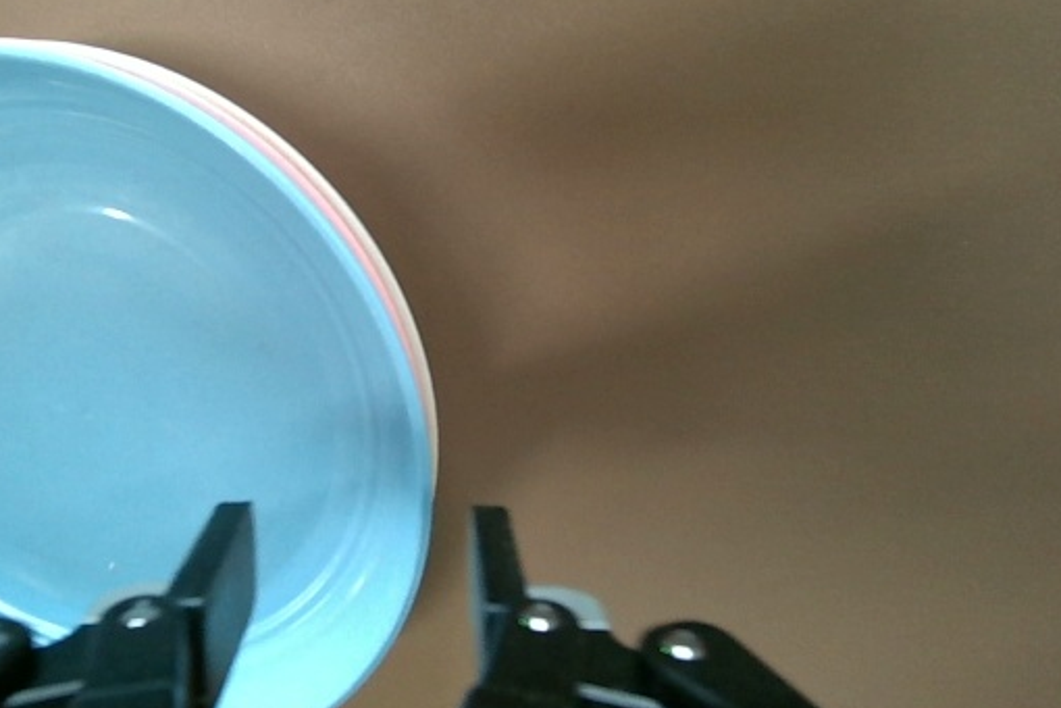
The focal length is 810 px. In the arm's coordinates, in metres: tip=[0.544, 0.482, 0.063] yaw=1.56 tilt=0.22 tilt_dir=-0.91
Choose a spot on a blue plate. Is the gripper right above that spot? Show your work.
Blue plate: pixel (55, 323)
Going straight down, the gripper lands at: (402, 456)
Error right in the image ≈ -0.099 m
Error up in the image ≈ 0.027 m
Image right, in the arm's axes = (cos(yaw), sin(yaw)) = (cos(1.56), sin(1.56)) = (0.011, 1.000)
Image up, in the arm's axes = (-sin(yaw), cos(yaw)) = (-1.000, 0.011)
Move = error right · image right + error up · image up = -0.099 · (0.011, 1.000) + 0.027 · (-1.000, 0.011) = (-0.028, -0.099) m
Target = tip + move = (0.544, 0.482) + (-0.028, -0.099) = (0.516, 0.383) m
Length of the move = √((-0.028)² + (-0.099)²) = 0.103 m
Lined up (within 0.02 m)? 0.103 ≥ 0.02, so no
